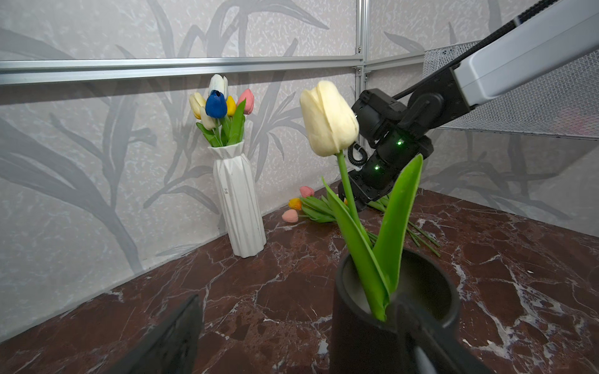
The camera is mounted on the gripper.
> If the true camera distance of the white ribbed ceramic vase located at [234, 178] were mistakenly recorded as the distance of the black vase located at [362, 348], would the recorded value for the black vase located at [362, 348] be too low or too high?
too high
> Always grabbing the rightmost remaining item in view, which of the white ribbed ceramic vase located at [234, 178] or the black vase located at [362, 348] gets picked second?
the white ribbed ceramic vase
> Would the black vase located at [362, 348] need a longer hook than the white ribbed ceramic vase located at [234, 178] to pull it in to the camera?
no
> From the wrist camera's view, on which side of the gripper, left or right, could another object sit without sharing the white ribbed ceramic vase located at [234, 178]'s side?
right
